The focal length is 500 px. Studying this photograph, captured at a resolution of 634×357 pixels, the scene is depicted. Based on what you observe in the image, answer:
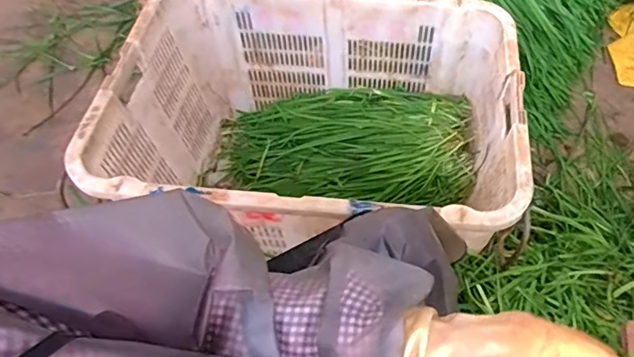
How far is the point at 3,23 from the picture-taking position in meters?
1.498

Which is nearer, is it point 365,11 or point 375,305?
point 375,305

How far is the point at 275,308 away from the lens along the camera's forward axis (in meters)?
0.366

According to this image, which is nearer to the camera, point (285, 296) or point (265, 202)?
point (285, 296)

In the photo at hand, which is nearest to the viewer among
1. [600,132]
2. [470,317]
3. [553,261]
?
[470,317]

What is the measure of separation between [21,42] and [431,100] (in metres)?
1.127

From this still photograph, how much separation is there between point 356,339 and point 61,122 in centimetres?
118.4

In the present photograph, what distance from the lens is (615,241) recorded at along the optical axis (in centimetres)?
94.6

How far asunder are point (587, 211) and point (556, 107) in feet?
0.884

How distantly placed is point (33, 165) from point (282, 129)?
2.049ft

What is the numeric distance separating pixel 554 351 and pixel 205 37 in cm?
89.3

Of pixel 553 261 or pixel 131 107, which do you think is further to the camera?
pixel 131 107

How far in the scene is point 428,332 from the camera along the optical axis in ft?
1.089

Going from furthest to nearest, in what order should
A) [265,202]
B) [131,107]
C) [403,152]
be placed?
[403,152], [131,107], [265,202]

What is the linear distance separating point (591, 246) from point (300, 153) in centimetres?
60.9

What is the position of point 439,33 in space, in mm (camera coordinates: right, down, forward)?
(241, -284, 943)

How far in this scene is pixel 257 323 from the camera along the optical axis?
365 millimetres

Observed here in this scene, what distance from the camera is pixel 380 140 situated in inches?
41.06

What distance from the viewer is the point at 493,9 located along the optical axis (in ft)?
2.829

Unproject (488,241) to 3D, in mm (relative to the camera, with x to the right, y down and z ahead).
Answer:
(276, 101, 771)

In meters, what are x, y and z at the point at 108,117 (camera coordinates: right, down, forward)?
(-0.328, -0.099, 0.831)

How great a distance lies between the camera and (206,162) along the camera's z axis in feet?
3.817

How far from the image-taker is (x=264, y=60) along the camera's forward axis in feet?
3.563
